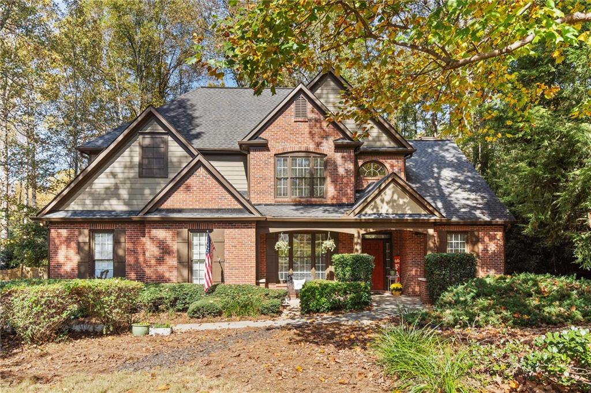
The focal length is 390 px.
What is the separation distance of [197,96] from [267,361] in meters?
15.2

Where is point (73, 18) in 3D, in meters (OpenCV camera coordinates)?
(-14.51, -11.65, 25.41)

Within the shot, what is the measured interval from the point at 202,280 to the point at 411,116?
27.4 m

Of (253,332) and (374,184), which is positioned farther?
(374,184)

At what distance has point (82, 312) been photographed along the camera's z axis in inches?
413

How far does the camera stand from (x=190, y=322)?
11.3m

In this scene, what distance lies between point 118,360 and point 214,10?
28.4m

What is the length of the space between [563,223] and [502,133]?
16.3 feet

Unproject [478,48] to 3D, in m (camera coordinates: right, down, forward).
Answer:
(4.32, -3.50, 9.18)

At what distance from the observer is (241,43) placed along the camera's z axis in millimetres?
7055

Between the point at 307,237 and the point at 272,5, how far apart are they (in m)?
11.5

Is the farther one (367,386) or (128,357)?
(128,357)

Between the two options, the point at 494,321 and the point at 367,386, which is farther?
the point at 494,321

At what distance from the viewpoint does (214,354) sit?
799 cm

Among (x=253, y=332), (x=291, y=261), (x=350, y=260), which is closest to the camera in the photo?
(x=253, y=332)

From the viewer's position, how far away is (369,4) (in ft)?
27.1

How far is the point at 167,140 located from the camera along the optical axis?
15477 millimetres

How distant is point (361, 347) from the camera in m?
8.06

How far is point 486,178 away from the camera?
23156mm

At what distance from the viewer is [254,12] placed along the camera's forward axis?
6793 mm

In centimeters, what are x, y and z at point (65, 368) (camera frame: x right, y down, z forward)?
(-437, 327, 740)

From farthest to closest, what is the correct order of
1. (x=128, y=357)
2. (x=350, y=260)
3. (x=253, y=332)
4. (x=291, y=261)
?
(x=291, y=261) > (x=350, y=260) > (x=253, y=332) > (x=128, y=357)

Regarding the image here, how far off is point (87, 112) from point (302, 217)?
2052 cm
